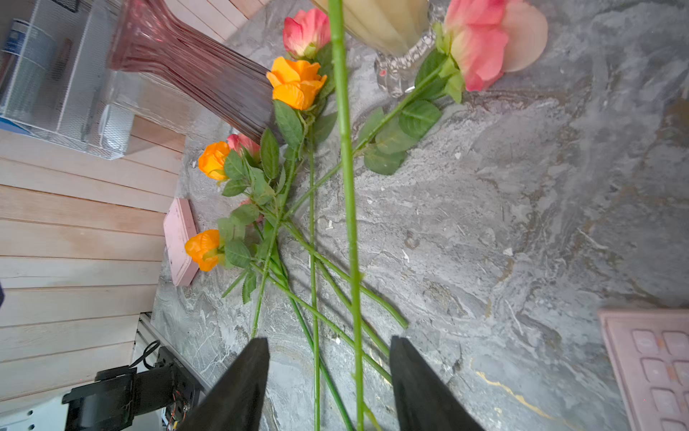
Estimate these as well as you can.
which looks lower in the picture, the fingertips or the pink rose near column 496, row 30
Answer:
The fingertips
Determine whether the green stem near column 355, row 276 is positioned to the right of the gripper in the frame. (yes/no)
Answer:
Yes
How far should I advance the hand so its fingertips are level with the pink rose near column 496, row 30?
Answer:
Roughly 141mm
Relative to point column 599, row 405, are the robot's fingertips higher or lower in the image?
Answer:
Higher
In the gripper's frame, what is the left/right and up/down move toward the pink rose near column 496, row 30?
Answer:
114mm right and 119mm up
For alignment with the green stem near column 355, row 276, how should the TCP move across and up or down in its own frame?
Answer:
25mm right and 88mm down
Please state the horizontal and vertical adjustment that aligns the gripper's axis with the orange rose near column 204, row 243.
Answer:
222mm left and 144mm down
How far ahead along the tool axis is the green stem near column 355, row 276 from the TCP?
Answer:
Roughly 145mm
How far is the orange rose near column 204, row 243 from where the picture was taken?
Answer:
Roughly 419mm
